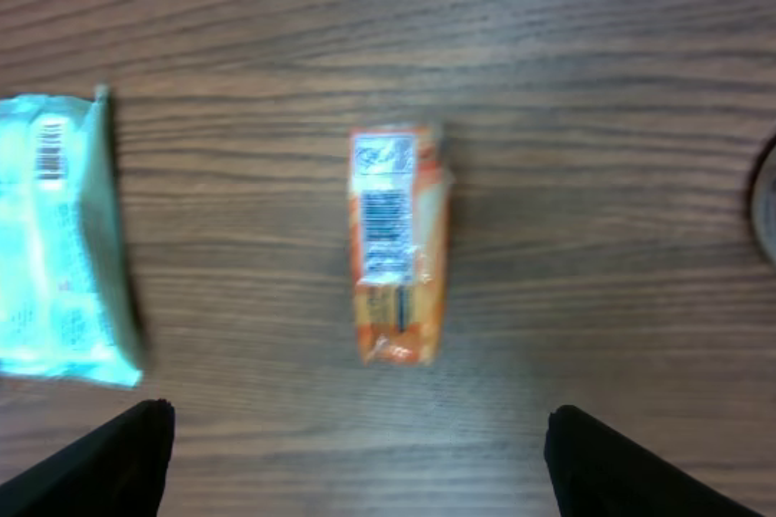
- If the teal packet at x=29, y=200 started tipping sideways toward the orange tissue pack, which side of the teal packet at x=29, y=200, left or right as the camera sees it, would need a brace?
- Right.
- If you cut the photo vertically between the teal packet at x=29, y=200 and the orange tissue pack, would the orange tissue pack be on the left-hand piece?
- No.
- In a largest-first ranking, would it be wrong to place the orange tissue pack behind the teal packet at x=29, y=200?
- No.
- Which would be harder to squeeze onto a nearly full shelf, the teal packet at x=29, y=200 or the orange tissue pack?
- The teal packet.
